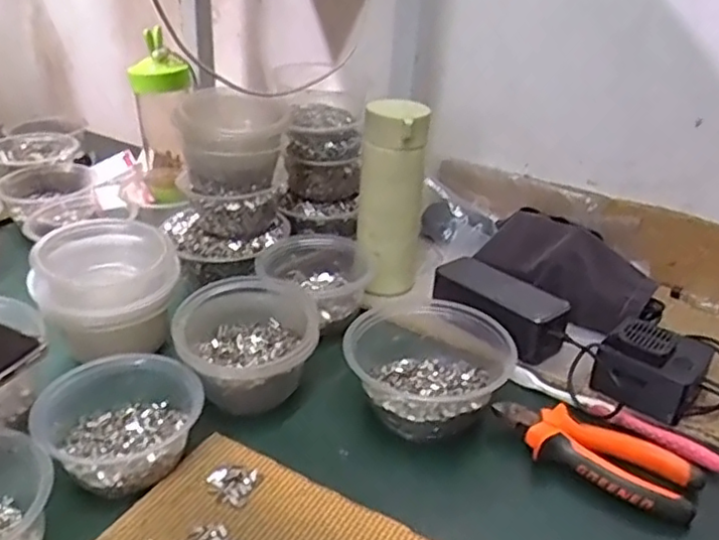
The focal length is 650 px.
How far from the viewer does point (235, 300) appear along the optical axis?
0.586 meters

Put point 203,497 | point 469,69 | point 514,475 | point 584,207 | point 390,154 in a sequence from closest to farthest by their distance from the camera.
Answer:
point 203,497, point 514,475, point 390,154, point 584,207, point 469,69

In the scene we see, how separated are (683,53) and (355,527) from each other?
0.478 metres

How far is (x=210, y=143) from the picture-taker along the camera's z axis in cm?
62.2

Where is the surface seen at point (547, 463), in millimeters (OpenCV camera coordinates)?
(143, 148, 497)

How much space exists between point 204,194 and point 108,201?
0.821 feet

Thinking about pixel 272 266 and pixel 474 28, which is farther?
pixel 474 28

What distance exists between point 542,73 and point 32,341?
58.6 centimetres

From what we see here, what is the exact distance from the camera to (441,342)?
62.4 cm

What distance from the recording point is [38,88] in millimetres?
1280

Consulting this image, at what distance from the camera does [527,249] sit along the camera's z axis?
0.708m

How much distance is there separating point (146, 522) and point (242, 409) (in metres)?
0.121

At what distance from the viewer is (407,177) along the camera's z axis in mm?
638

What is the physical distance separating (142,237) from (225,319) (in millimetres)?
111

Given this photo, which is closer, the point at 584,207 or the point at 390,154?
the point at 390,154

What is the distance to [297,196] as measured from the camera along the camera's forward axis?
757mm

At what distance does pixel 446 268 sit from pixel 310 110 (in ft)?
0.815

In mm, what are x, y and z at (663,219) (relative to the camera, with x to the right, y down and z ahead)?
(323, -54, 693)

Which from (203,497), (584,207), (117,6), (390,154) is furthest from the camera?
(117,6)

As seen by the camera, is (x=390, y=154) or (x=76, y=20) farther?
(x=76, y=20)

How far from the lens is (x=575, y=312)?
64.3 centimetres

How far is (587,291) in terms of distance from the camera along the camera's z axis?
635 millimetres

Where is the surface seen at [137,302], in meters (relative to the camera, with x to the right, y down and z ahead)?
(-0.190, 0.028, 0.557)
